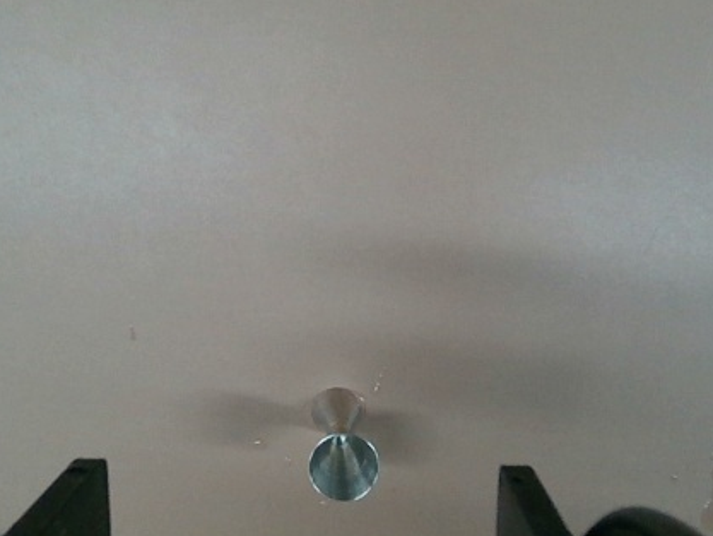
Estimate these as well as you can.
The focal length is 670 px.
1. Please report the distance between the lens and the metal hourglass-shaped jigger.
Depth: 46.5 centimeters.
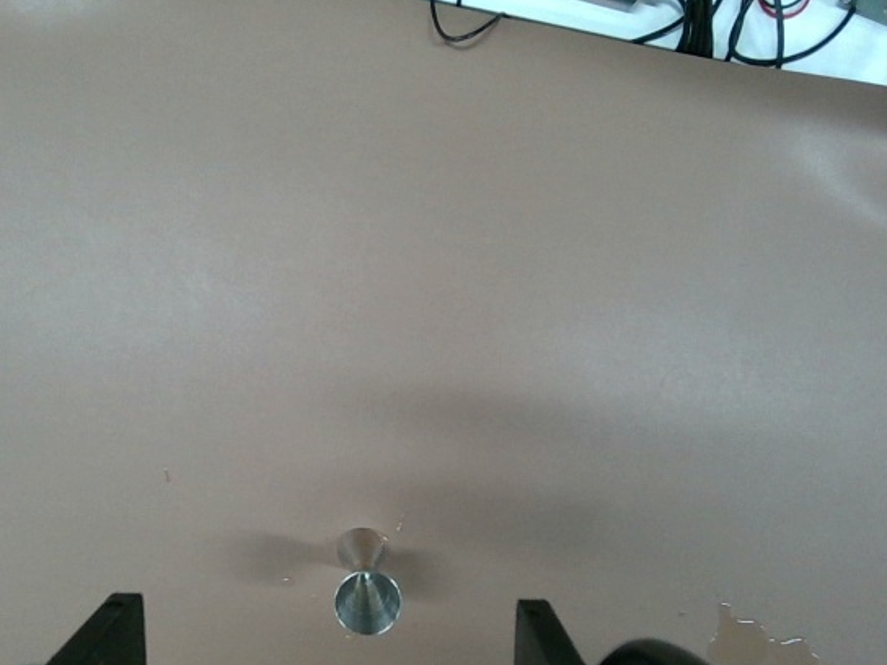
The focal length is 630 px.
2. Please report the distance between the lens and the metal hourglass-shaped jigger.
Depth: 46.9 centimeters.
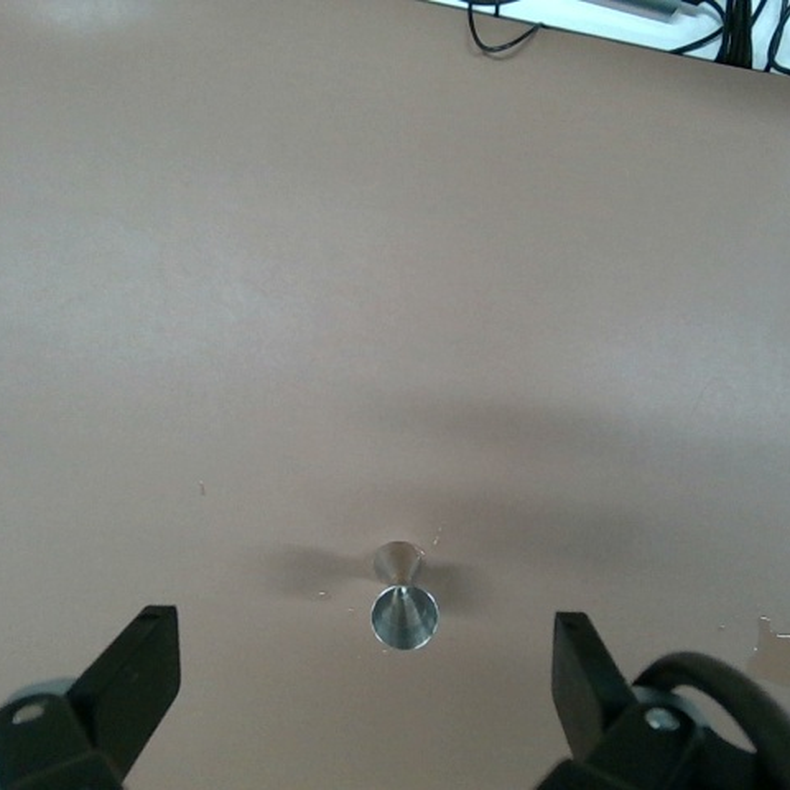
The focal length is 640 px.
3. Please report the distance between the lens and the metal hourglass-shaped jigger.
Depth: 47.5 centimeters.
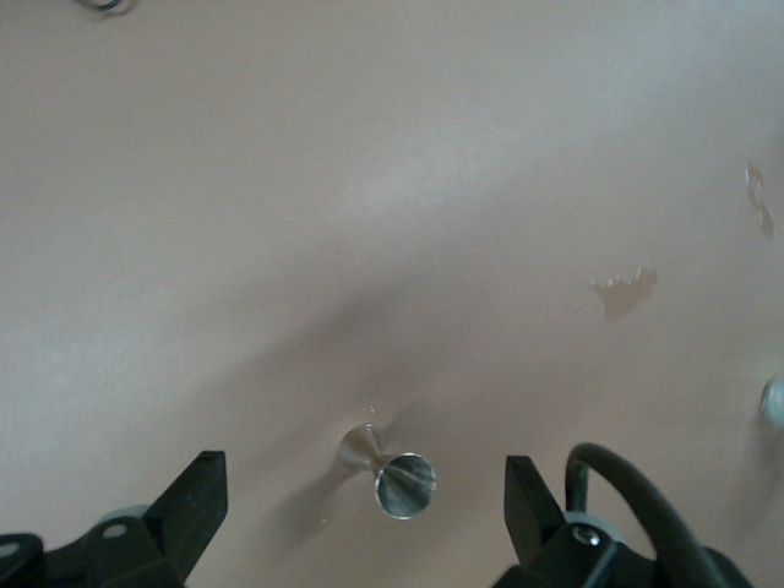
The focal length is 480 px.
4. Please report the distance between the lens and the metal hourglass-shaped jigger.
Depth: 36.9 centimeters.
